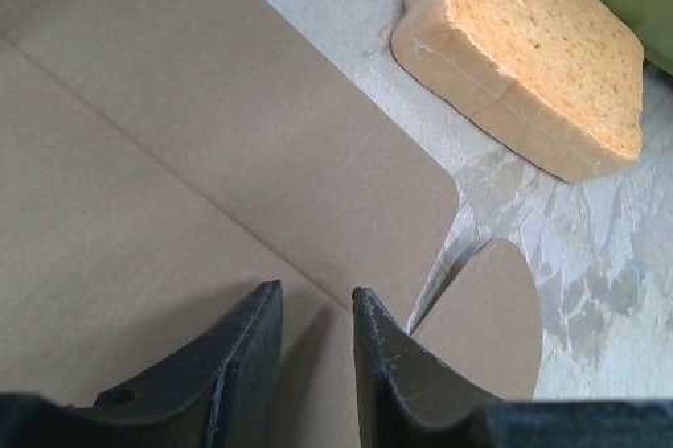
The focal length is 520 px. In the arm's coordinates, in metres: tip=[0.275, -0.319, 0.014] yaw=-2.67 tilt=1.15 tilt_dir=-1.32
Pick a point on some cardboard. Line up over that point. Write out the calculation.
Cardboard: pixel (138, 148)
Spot straight below the gripper: (301, 301)
Offset right in the picture: about -0.052 m
Offset up in the picture: about 0.040 m
Picture right, in the arm's axes = (cos(yaw), sin(yaw)) = (cos(-2.67), sin(-2.67)) = (-0.891, -0.454)
Picture up, in the arm's axes = (-sin(yaw), cos(yaw)) = (0.454, -0.891)
Move = offset right * picture right + offset up * picture up = -0.052 * (-0.891, -0.454) + 0.040 * (0.454, -0.891) = (0.064, -0.012) m
New position = tip + move = (0.275, -0.319) + (0.064, -0.012) = (0.339, -0.331) m
Distance to move = sqrt(0.064^2 + (-0.012)^2) = 0.065 m
Lined up already (within 0.02 m)? 0.065 >= 0.02, so no
